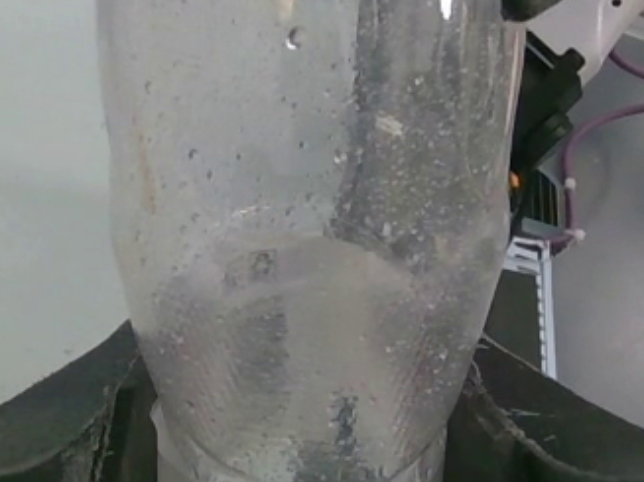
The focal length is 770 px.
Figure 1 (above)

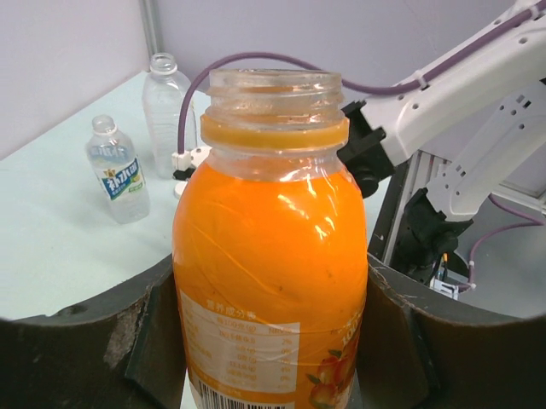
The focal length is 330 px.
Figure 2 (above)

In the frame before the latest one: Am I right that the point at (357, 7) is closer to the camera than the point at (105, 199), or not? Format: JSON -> {"result": true}
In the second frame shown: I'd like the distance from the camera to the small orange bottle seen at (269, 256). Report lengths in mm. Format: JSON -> {"result_mm": 82}
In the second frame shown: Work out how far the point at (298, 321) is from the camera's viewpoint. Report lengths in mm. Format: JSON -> {"result_mm": 87}
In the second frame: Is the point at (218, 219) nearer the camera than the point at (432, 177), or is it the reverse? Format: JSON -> {"result": "point at (218, 219)"}
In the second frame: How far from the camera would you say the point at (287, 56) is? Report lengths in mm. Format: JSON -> {"result_mm": 775}
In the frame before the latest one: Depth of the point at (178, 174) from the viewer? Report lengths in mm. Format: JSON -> {"result_mm": 86}
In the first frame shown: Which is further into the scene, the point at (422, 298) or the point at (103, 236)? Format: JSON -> {"result": "point at (103, 236)"}
